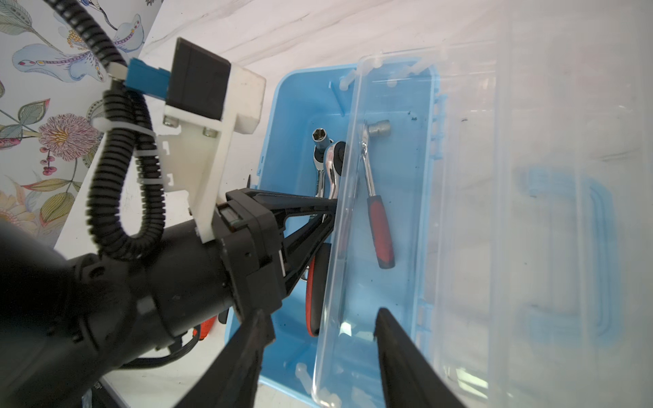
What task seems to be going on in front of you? A robot arm handling tools in a box
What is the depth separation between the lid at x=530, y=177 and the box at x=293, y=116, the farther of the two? The box at x=293, y=116 sits deeper in the scene than the lid at x=530, y=177, by 6.3 centimetres.
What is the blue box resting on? A white marble-patterned surface
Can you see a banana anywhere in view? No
